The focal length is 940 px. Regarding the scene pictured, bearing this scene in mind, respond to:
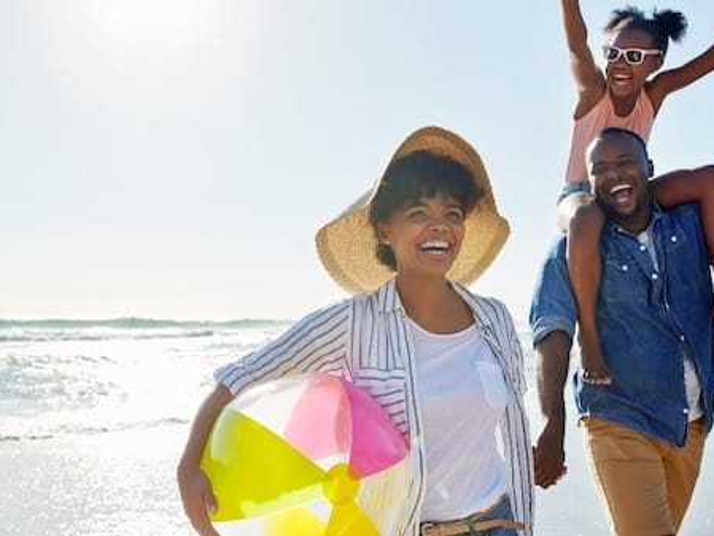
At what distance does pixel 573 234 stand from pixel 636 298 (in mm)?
301

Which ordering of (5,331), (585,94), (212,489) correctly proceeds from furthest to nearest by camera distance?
(5,331) → (585,94) → (212,489)

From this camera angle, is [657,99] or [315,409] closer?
[315,409]

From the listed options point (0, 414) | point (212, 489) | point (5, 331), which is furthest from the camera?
point (5, 331)

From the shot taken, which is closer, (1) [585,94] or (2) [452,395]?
(2) [452,395]

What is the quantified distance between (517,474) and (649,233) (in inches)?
41.1

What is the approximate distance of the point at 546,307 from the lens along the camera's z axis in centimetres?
324

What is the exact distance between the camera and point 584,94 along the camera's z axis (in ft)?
12.7

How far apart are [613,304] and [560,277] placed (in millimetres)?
195

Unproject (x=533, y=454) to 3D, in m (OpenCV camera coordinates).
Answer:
(0.57, 0.60, 3.07)

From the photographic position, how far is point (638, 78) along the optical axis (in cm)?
382

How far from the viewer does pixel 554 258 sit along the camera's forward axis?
333cm

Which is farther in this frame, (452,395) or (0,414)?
(0,414)

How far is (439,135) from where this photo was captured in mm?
2963

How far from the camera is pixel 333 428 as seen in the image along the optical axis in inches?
93.9

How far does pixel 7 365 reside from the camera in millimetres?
18607

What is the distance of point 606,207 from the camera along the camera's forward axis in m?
3.29

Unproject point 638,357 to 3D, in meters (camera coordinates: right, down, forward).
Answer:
(0.94, 0.30, 3.19)

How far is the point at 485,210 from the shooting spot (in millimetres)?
3159

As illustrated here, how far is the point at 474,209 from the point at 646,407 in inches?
34.5

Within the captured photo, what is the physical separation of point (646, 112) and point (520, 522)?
192 cm

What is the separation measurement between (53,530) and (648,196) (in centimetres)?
427

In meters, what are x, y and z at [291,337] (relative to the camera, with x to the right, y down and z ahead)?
(-0.18, 0.19, 2.60)
